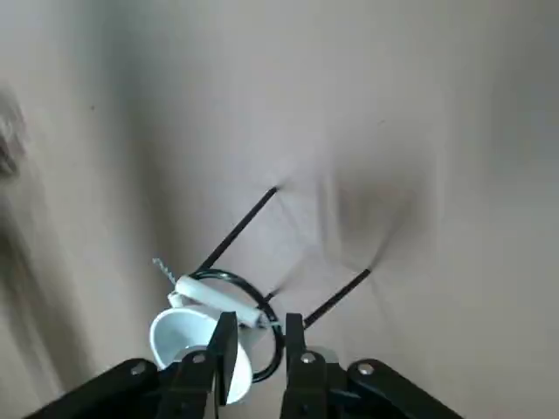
<question>The spot at column 530, row 319 — depth?
A) 25.0 cm
B) 12.3 cm</question>
<answer>A</answer>
<question>Which one's nearer, the spot at column 531, row 202 or the spot at column 274, row 154?
A) the spot at column 531, row 202
B) the spot at column 274, row 154</question>
<answer>A</answer>
<question>Does the spot at column 51, row 134 or the spot at column 410, row 172 sit farther from the camera?
A) the spot at column 51, row 134
B) the spot at column 410, row 172</question>
<answer>A</answer>
<question>What's the camera's distance to the spot at column 465, row 405?
A) 29.4 cm
B) 139.0 cm
C) 82.8 cm
D) 49.3 cm</question>
<answer>A</answer>
<question>Give the depth of the spot at column 486, row 305 relative to the camera.
A) 47.5 cm
B) 26.1 cm</question>
<answer>B</answer>
<question>how far away is the spot at column 410, row 172 from the spot at column 530, row 319
A) 44.4 cm
B) 14.1 cm
C) 25.0 cm</question>
<answer>B</answer>
<question>How far is the spot at column 51, row 134 located from the spot at column 274, row 154?
A) 21.5 cm
B) 74.1 cm
C) 49.1 cm
D) 32.5 cm</question>
<answer>D</answer>
